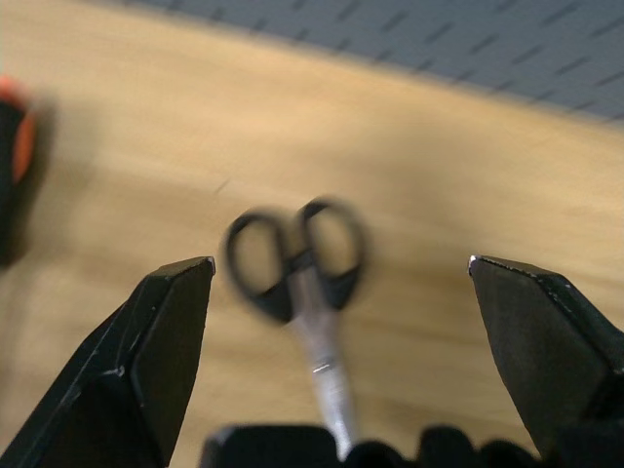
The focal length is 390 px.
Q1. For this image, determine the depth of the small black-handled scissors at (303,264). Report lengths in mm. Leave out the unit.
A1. 178

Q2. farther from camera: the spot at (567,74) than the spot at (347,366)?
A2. Yes.

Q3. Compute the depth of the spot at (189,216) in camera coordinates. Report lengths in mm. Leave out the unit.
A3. 184

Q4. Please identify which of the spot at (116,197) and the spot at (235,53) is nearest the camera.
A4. spot at (116,197)

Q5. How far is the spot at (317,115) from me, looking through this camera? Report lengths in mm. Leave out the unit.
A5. 209

